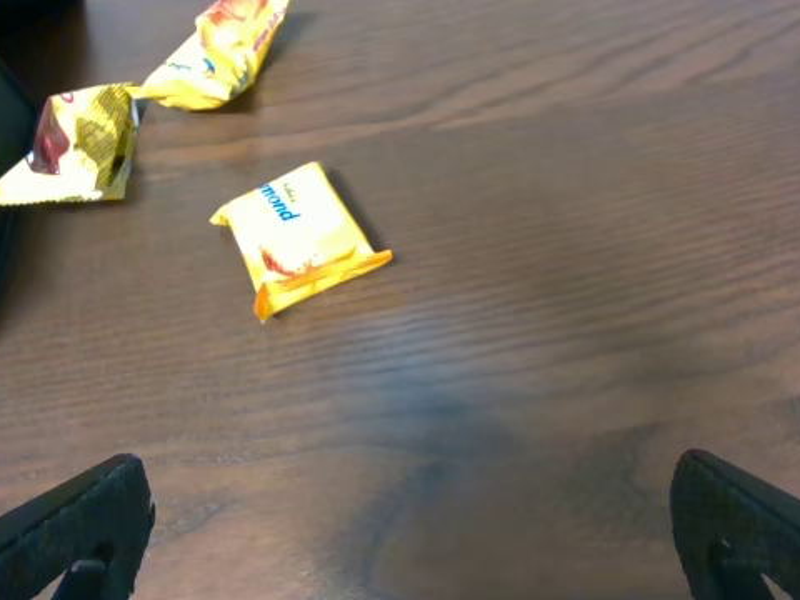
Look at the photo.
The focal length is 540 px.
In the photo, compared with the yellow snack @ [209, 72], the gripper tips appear lower.
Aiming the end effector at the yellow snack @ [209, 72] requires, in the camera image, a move up.
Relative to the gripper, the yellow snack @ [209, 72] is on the left.
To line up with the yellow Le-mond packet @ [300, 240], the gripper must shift left.
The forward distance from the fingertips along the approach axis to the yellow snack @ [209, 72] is 25.1 centimeters.
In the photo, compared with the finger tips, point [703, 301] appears higher.
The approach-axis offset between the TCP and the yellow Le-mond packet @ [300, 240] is 14.6 centimeters.
